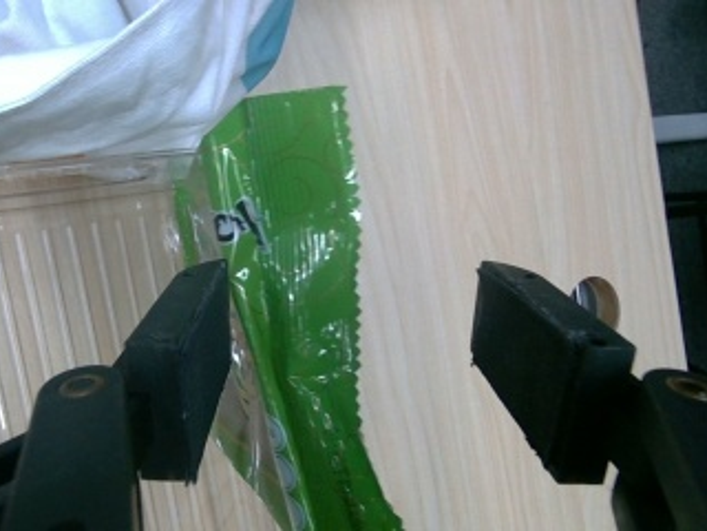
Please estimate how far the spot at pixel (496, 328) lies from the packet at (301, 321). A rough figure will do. 4 centimetres
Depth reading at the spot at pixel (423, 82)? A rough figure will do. 28 centimetres
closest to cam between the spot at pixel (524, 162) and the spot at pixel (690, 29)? the spot at pixel (524, 162)
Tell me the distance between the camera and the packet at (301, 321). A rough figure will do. 10 centimetres
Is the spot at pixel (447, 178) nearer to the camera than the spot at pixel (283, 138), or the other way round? the spot at pixel (283, 138)
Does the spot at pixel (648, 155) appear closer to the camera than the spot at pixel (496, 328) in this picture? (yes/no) no
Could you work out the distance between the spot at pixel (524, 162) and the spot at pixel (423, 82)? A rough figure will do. 8 centimetres
